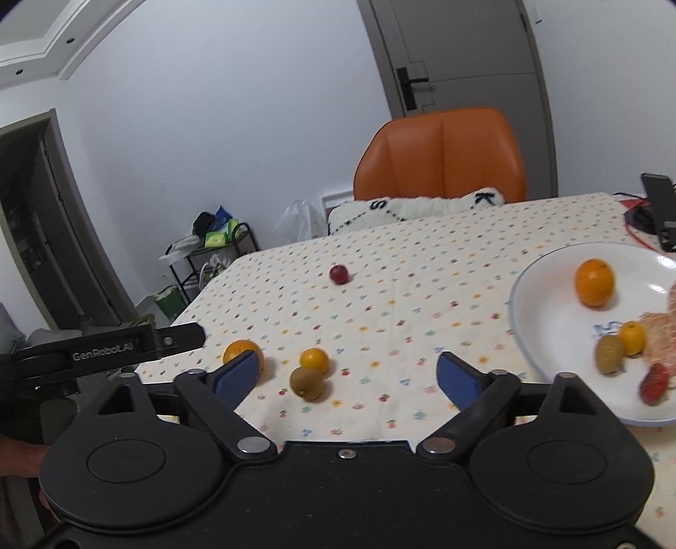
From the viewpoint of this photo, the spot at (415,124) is 30.5 in away.
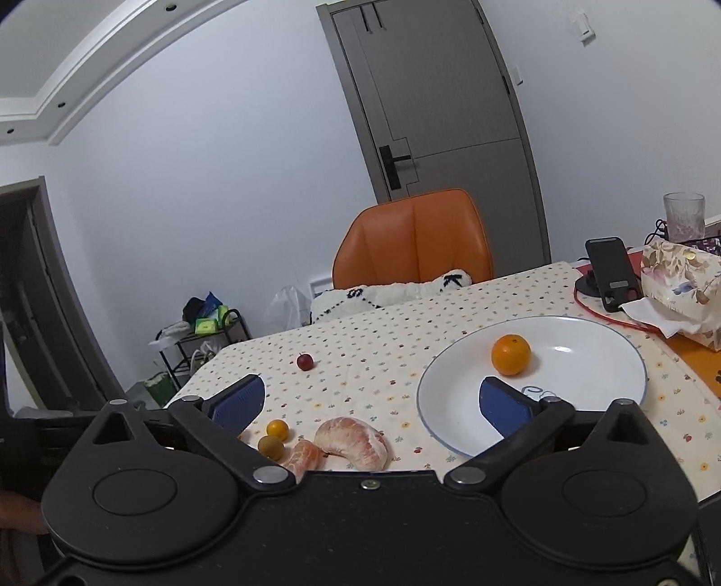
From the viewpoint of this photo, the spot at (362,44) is 55.2 in away.
